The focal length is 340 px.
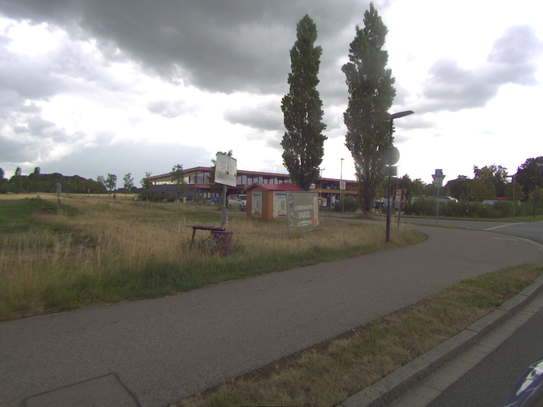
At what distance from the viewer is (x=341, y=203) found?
37.5 m

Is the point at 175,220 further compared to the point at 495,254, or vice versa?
the point at 175,220

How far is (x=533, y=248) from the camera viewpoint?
34.3 feet

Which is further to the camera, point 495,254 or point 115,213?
point 115,213

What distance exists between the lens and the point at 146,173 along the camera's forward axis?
6329cm

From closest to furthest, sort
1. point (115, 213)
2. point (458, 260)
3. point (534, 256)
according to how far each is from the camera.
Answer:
point (458, 260) < point (534, 256) < point (115, 213)

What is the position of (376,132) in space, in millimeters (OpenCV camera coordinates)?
(7443, -4838, 23936)

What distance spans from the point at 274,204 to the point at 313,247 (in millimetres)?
13309

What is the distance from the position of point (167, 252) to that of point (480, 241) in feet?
34.4

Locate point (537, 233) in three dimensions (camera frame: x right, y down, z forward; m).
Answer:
(11.85, 1.29, 15.10)

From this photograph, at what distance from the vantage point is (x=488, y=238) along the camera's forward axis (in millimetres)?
12808

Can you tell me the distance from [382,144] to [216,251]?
19.9 meters

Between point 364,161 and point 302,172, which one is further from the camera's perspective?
point 302,172

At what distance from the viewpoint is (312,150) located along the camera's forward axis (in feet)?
97.4

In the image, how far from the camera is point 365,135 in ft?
77.4

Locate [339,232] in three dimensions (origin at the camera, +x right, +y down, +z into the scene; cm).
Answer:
(292, 121, 1452)

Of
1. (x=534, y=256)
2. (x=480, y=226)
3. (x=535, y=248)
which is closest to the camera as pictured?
(x=534, y=256)

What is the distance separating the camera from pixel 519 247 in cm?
1057

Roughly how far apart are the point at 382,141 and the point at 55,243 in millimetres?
20350

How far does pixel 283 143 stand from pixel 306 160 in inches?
111

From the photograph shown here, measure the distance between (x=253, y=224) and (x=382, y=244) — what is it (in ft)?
35.6

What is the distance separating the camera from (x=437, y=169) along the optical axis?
1959 centimetres

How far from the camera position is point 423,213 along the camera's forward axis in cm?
3120
